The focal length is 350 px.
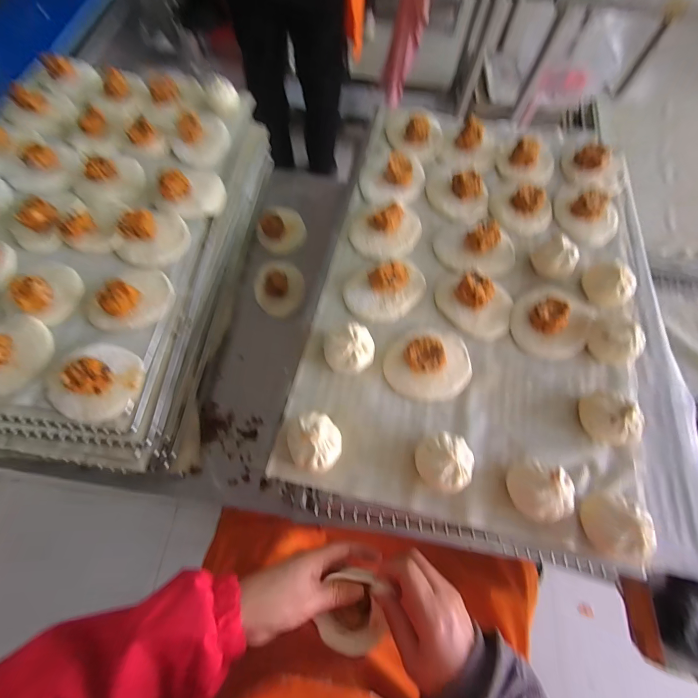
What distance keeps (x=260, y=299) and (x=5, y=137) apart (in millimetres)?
441

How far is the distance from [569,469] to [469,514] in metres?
0.121

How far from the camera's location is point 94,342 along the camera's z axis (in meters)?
0.426

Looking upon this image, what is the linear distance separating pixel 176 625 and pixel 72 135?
0.697 m

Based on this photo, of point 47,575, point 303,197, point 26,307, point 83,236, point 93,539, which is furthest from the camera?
point 93,539

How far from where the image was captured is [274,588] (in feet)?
1.035

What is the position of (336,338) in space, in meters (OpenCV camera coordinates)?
(-0.013, -0.011, 0.378)

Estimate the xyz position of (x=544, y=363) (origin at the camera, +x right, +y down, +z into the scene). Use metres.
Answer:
(0.232, 0.018, 0.418)

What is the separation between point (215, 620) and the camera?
11.22 inches

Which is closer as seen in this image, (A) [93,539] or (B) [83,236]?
(B) [83,236]

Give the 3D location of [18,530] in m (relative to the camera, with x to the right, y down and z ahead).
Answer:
(-1.151, 0.630, 1.225)

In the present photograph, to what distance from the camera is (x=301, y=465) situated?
0.338 m

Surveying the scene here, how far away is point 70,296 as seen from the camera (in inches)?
17.68

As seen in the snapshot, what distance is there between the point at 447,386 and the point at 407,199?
0.943ft

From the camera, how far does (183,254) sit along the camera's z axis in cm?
49.4

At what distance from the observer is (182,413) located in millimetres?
476

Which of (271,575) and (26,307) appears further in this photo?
(26,307)

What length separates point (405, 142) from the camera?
0.548 meters

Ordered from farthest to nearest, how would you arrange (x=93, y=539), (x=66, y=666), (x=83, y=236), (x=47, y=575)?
(x=93, y=539) > (x=47, y=575) > (x=83, y=236) > (x=66, y=666)

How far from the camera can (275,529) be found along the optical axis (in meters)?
0.526

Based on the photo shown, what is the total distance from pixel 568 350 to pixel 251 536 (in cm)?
49.5

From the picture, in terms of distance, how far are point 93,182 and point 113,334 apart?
0.844ft

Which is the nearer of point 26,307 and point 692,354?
point 26,307
